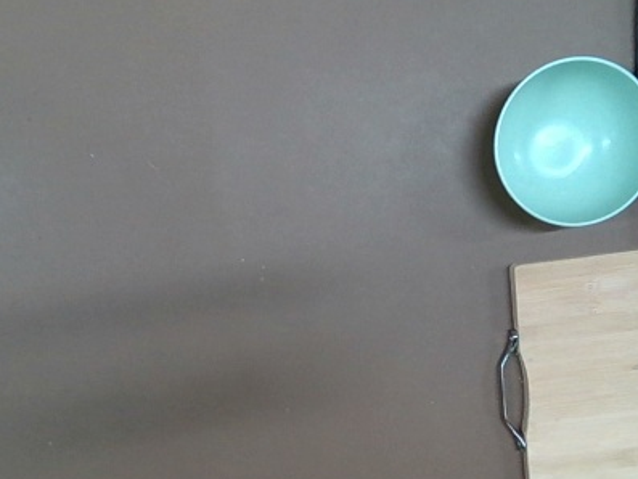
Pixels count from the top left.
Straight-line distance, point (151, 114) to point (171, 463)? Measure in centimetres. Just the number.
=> 32.5
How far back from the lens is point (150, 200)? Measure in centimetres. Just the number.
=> 56.7
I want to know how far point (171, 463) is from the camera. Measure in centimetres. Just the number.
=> 58.0
